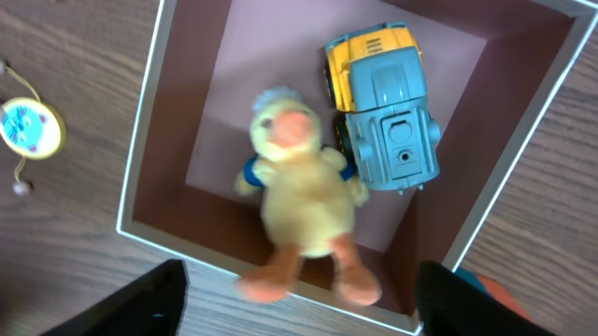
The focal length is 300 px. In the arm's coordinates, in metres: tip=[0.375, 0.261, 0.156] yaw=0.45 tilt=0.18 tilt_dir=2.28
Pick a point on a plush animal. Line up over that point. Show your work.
Plush animal: pixel (316, 190)
Going straight down, the gripper lands at: (304, 179)
Error right in the picture: about 0.007 m
Error up in the picture: about -0.006 m
Picture right, in the arm's axes = (cos(yaw), sin(yaw)) = (cos(0.45), sin(0.45)) = (0.900, 0.435)
Picture up, in the arm's axes = (-sin(yaw), cos(yaw)) = (-0.435, 0.900)
Move = error right * picture right + error up * picture up = 0.007 * (0.900, 0.435) + (-0.006) * (-0.435, 0.900) = (0.009, -0.002) m
Goal = tip + move = (0.375, 0.261) + (0.009, -0.002) = (0.384, 0.259) m
Distance to move = sqrt(0.009^2 + (-0.002)^2) = 0.009 m
Lined up before the move (within 0.02 m)? 0.009 < 0.02, so yes
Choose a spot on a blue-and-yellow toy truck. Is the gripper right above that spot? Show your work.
Blue-and-yellow toy truck: pixel (387, 131)
Going straight down, the gripper lands at: (304, 179)
Error right in the picture: about 0.046 m
Error up in the picture: about 0.034 m
Picture right, in the arm's axes = (cos(yaw), sin(yaw)) = (cos(0.45), sin(0.45)) = (0.900, 0.435)
Picture up, in the arm's axes = (-sin(yaw), cos(yaw)) = (-0.435, 0.900)
Move = error right * picture right + error up * picture up = 0.046 * (0.900, 0.435) + 0.034 * (-0.435, 0.900) = (0.027, 0.051) m
Goal = tip + move = (0.375, 0.261) + (0.027, 0.051) = (0.402, 0.312) m
Distance to move = sqrt(0.027^2 + 0.051^2) = 0.058 m
Lined up (within 0.02 m)? 0.058 >= 0.02, so no
